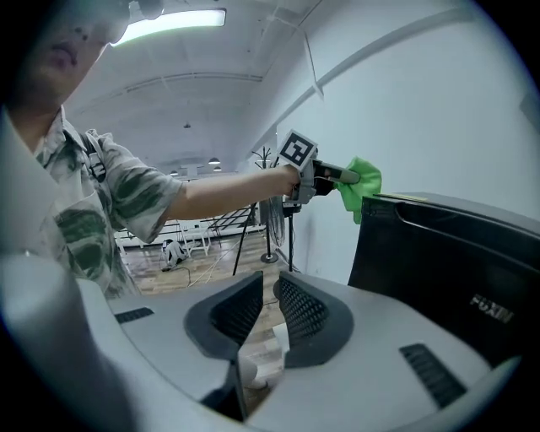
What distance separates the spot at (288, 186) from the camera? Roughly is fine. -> about 0.30 metres
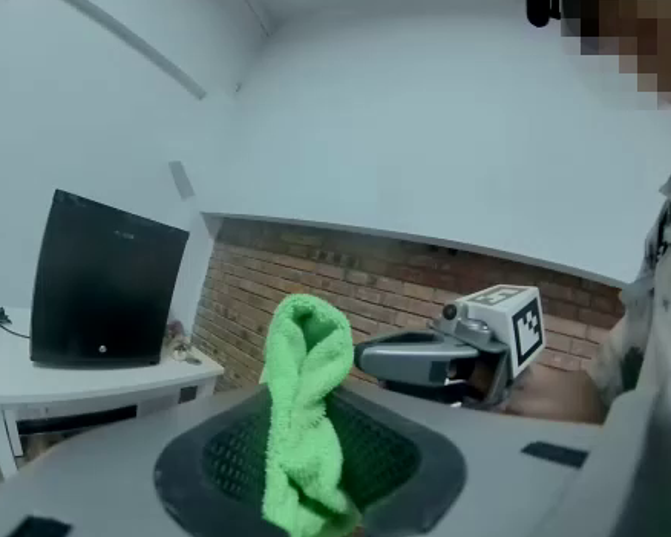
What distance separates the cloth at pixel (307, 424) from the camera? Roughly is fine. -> about 0.09 metres
